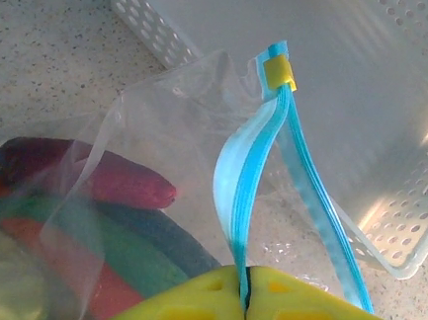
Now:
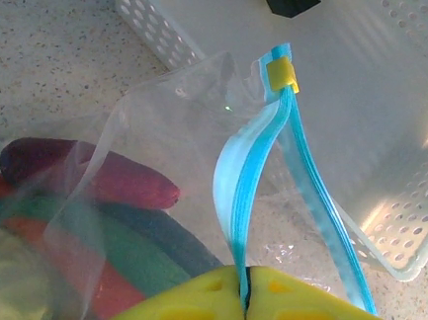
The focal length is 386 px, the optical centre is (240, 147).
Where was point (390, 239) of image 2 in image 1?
[388, 237]
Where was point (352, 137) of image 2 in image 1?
[350, 136]
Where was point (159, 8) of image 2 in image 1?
[155, 5]
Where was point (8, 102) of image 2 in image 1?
[3, 101]
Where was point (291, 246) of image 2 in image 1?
[288, 245]
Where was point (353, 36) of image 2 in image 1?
[351, 34]
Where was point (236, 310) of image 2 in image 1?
on the gripper
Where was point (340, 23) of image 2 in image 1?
[338, 21]
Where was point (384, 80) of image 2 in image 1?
[381, 79]
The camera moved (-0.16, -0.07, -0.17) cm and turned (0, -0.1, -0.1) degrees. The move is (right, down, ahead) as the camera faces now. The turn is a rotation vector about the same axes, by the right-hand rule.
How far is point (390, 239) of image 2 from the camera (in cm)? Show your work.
In image 1: (388, 237)
Lens distortion: small
With the camera's turn undone = (388, 237) rotated by (0, 0.1, 0.1) degrees = (389, 237)
Disparity in y = 237 − 239 = -2 px, too small to triangulate
Depth by eye ≈ 32.8 cm
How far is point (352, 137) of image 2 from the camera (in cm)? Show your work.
In image 1: (350, 136)
Lens distortion: small
With the camera's turn undone = (350, 136) rotated by (0, 0.1, 0.1) degrees = (351, 136)
Disparity in x = 351 − 352 = -1 px, too small to triangulate
Depth by eye ≈ 39.6 cm
